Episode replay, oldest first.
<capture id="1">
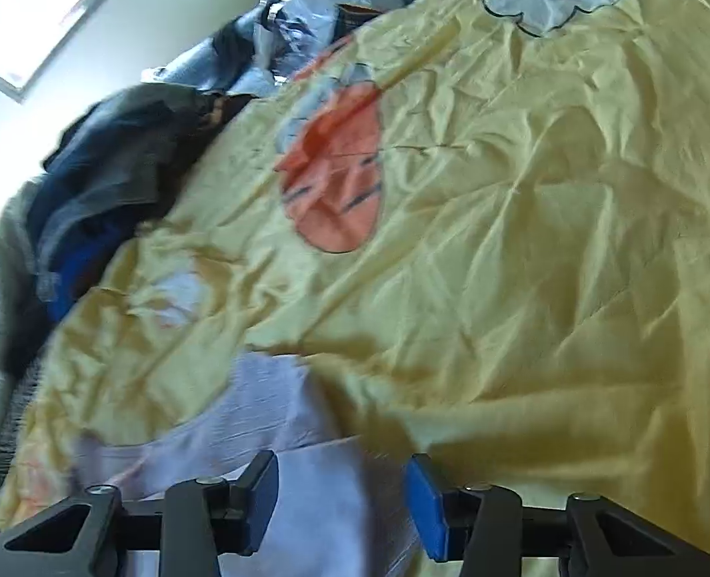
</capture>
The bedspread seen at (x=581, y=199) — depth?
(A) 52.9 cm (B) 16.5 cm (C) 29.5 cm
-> B
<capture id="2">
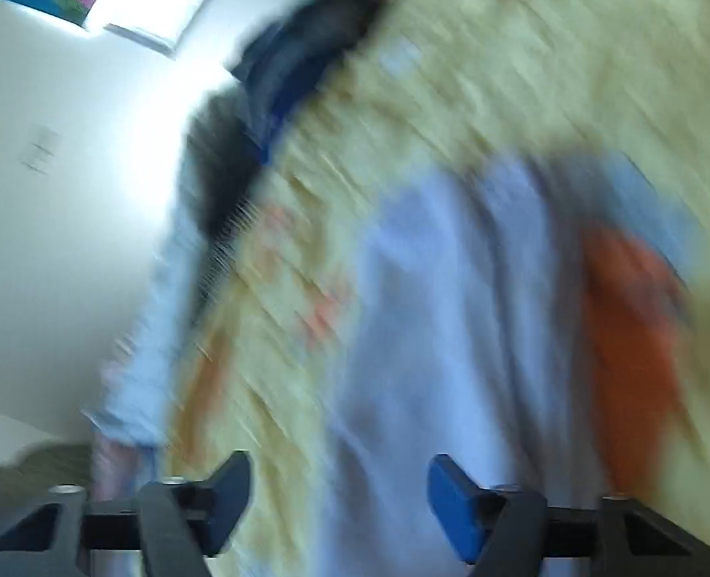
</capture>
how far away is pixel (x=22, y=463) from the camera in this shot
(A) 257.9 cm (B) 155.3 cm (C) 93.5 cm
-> B
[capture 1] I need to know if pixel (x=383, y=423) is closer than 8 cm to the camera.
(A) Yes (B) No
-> B
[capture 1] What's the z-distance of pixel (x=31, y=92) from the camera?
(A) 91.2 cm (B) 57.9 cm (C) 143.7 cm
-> C
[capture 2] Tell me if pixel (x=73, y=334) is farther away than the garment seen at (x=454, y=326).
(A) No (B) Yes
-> B
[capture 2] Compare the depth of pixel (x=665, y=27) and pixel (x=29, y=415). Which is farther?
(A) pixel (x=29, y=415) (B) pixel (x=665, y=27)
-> A
